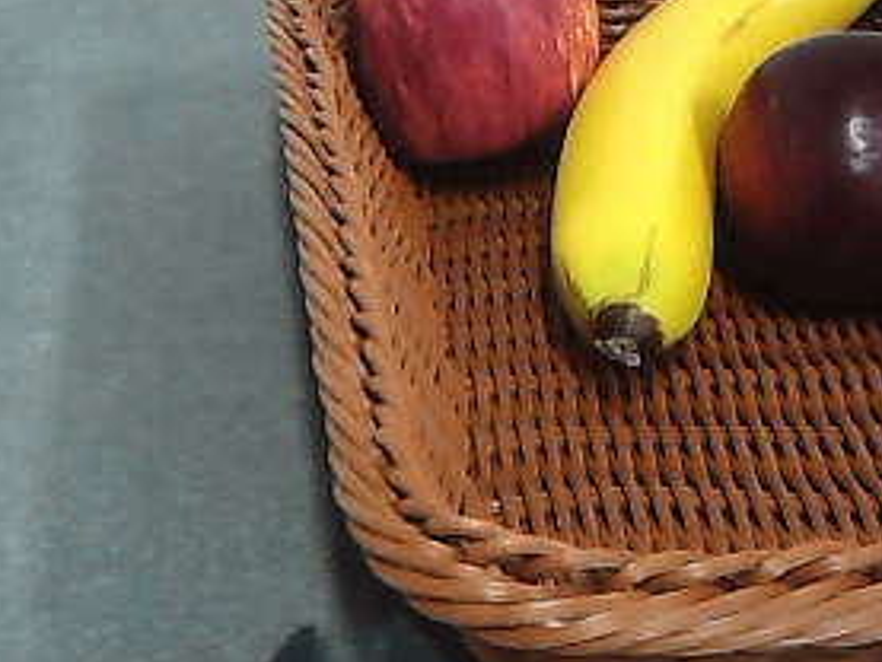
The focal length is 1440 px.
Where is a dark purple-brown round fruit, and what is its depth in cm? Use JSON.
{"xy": [861, 167], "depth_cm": 33.3}
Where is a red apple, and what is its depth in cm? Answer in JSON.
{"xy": [479, 27], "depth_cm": 38.1}
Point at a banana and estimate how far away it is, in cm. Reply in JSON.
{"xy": [679, 112], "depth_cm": 36.9}
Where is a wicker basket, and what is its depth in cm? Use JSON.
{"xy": [807, 510], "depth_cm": 30.4}
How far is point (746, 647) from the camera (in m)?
0.211
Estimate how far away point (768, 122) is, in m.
0.348
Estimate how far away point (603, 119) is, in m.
0.373
